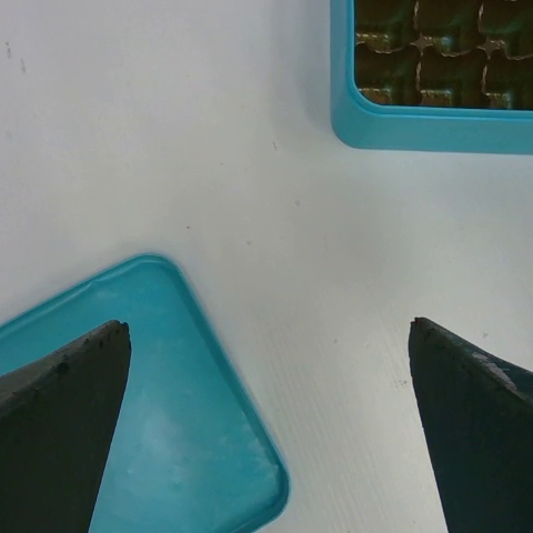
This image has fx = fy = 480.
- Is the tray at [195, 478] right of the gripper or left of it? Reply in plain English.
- Horizontally, the tray at [195, 478] is offset from the gripper to the left.
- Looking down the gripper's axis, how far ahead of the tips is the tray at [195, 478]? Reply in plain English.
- Measured along the approach axis, the fingertips are short of the tray at [195, 478] by 0.9 centimetres.
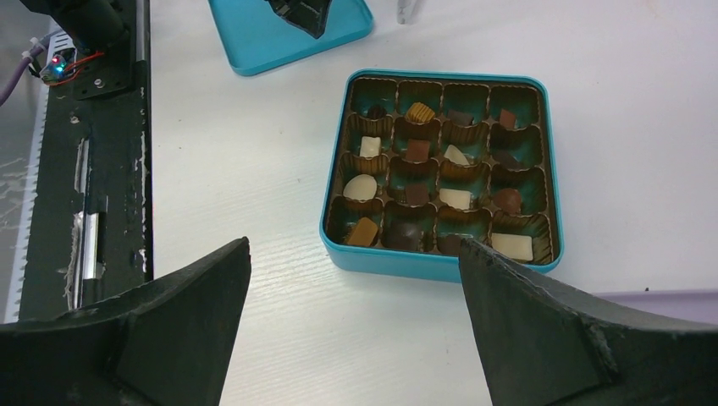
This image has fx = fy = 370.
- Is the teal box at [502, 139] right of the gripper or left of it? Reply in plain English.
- Horizontally, the teal box at [502, 139] is offset from the gripper to the right.
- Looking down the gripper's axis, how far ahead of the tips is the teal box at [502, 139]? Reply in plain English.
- Measured along the approach axis, the fingertips are short of the teal box at [502, 139] by 17.6 centimetres.
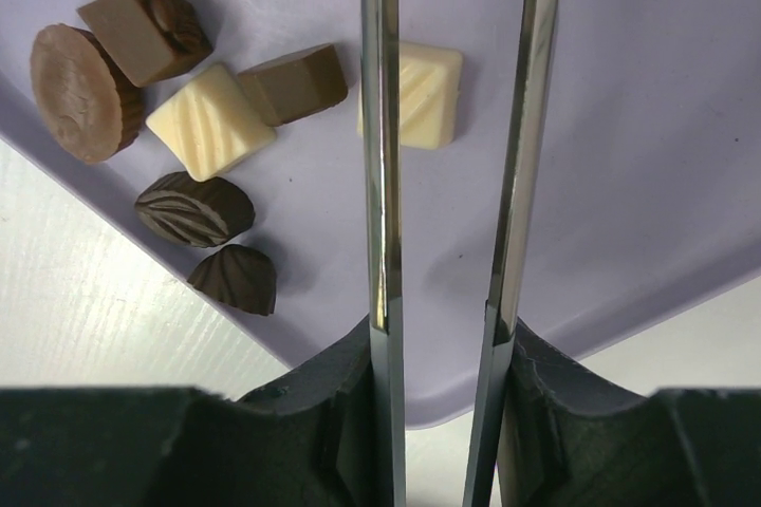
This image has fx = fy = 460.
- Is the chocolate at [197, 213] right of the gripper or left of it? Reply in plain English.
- Horizontally, the chocolate at [197, 213] is offset from the gripper to the left.
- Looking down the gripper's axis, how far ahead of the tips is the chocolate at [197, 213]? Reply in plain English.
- Measured along the approach axis, the fingertips are short of the chocolate at [197, 213] by 2.2 centimetres.
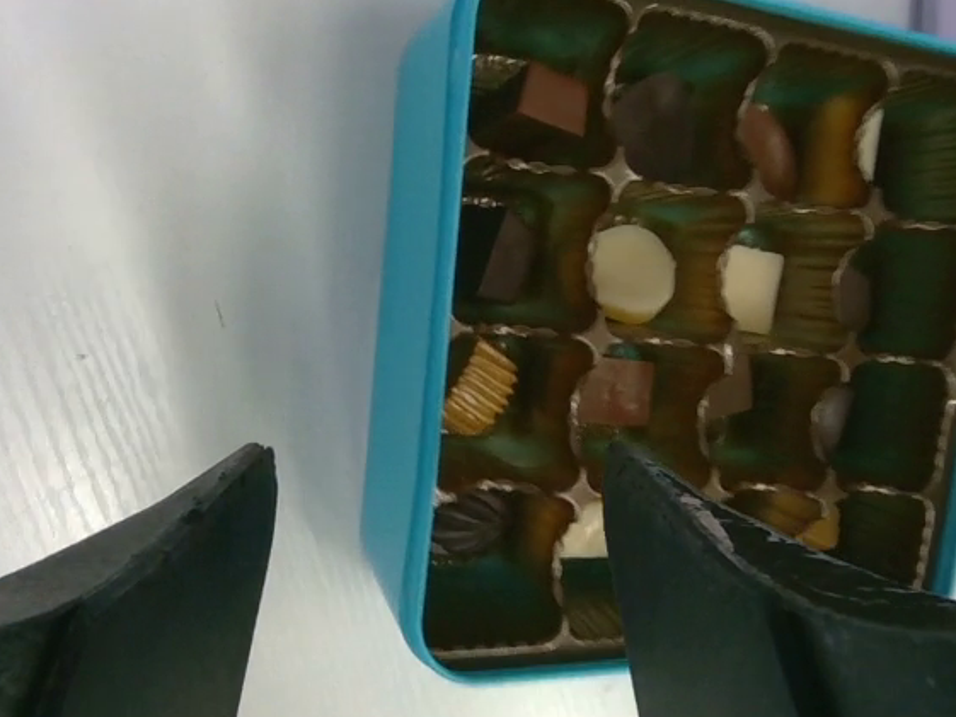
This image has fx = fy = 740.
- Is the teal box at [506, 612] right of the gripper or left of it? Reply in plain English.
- Horizontally, the teal box is offset from the gripper to the right.
